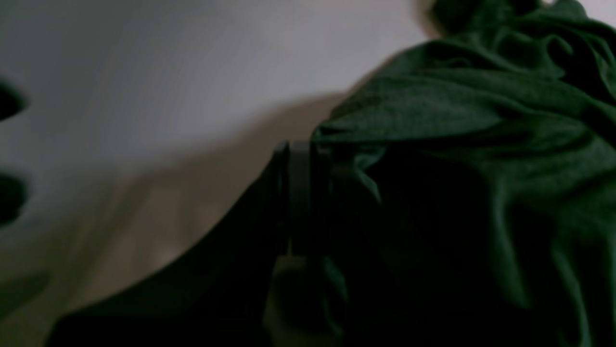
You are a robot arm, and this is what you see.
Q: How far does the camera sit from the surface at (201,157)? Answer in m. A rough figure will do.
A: About 0.18 m.
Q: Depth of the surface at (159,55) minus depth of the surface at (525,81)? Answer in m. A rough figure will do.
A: About 0.04 m.
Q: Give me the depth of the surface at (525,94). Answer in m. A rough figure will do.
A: About 0.16 m.
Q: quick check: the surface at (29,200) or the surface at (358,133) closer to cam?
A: The surface at (358,133).
